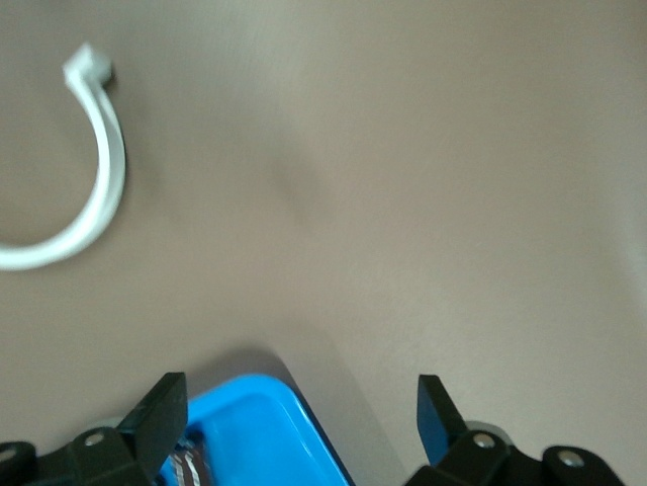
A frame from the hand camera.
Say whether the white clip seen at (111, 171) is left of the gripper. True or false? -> true
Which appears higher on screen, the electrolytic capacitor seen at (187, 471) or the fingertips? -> In the camera image, the fingertips appear higher than the electrolytic capacitor seen at (187, 471).
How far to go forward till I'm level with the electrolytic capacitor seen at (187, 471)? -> About 13.6 cm, forward only.
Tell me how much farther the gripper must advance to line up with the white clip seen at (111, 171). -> That'd be 13.0 cm.
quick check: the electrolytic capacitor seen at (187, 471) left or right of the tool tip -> Left, that's it.
